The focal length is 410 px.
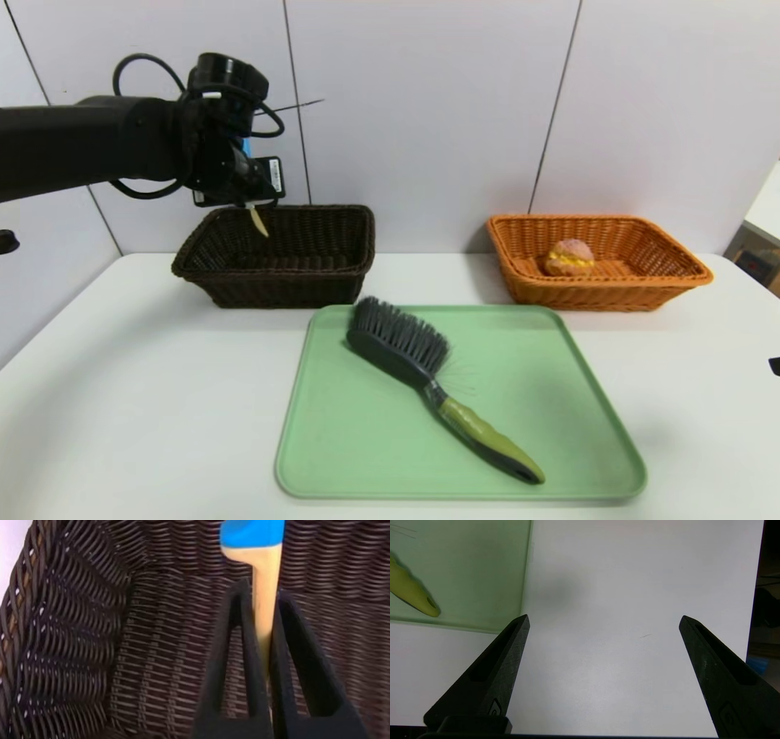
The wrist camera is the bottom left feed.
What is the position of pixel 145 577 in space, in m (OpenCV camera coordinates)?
(-0.039, -0.041, 0.318)

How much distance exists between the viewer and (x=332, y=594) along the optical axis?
1.003 ft

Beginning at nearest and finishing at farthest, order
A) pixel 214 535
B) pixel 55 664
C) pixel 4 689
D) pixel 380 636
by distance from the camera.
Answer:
pixel 4 689 → pixel 55 664 → pixel 214 535 → pixel 380 636

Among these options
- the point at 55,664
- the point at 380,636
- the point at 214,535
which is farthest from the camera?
the point at 380,636

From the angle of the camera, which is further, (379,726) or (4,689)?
(379,726)

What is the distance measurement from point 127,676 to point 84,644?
4.2 cm

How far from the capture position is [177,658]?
0.982 ft

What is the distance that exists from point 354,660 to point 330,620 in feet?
0.113

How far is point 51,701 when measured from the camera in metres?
0.244

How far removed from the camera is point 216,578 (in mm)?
317

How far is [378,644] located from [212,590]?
13.3 cm

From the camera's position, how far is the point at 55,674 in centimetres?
24.7

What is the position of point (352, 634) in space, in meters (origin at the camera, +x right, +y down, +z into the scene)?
(0.119, 0.004, 0.299)

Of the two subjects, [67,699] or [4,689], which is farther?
[67,699]

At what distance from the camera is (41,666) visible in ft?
0.768

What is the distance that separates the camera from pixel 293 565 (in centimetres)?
28.7

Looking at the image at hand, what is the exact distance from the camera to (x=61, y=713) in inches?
9.85

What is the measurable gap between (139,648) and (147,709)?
45mm

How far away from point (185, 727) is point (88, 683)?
0.072m

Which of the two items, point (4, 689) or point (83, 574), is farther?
point (83, 574)

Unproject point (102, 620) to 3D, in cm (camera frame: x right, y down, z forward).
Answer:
(-6.4, -0.7, 28.9)

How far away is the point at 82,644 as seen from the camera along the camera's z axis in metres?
0.269

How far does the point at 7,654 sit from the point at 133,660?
0.103m
